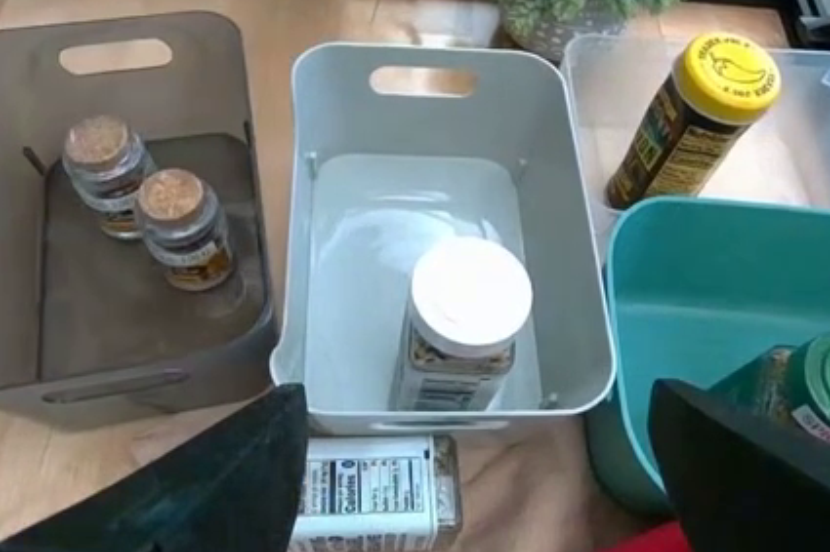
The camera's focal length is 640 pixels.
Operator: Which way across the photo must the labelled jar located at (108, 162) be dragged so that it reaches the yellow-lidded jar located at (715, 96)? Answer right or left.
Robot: Right
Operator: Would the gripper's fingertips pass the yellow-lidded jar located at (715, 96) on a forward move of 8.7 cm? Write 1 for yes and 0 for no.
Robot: 0
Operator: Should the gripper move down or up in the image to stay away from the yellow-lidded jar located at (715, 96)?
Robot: Down
